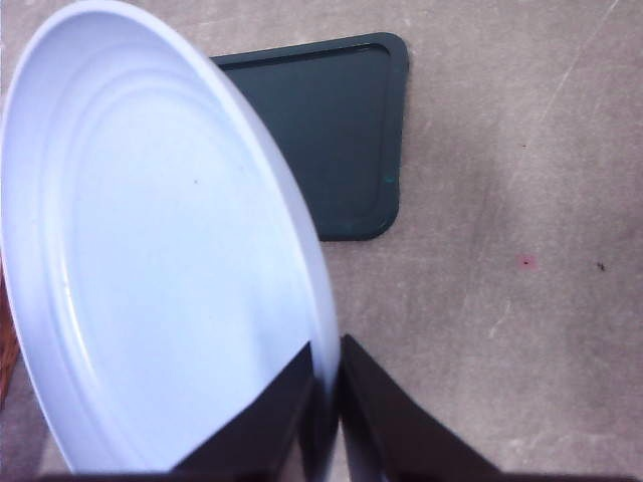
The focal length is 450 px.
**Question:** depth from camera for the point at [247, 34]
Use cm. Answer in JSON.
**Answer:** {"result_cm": 38.6}

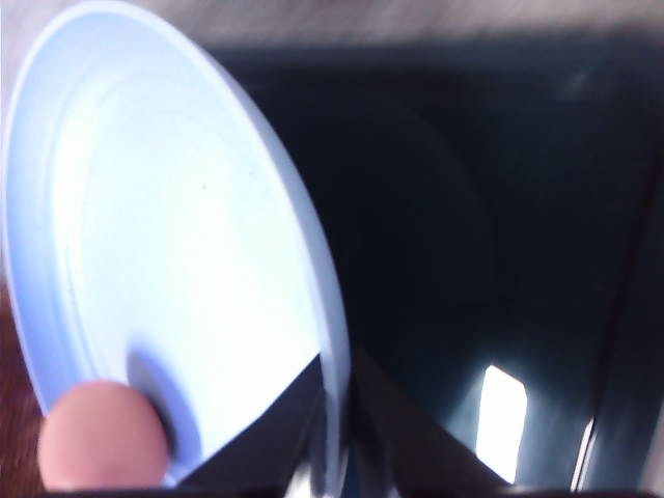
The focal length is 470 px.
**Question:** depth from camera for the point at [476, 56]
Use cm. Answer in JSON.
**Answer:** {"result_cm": 11.8}

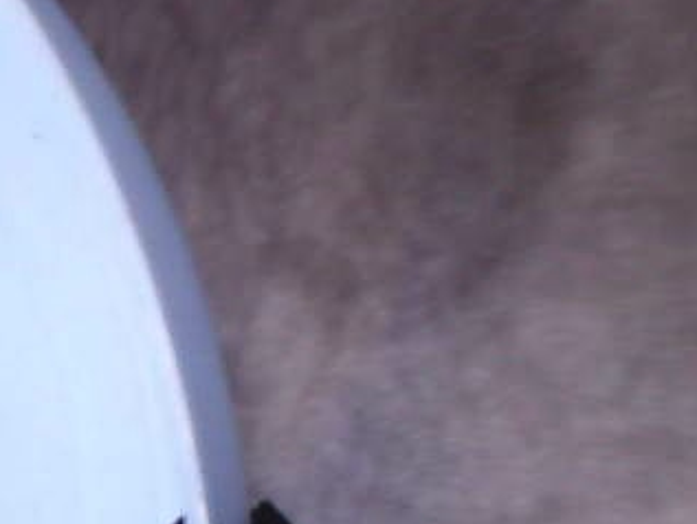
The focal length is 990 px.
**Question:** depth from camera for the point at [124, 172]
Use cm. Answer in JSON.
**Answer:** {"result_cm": 9.3}

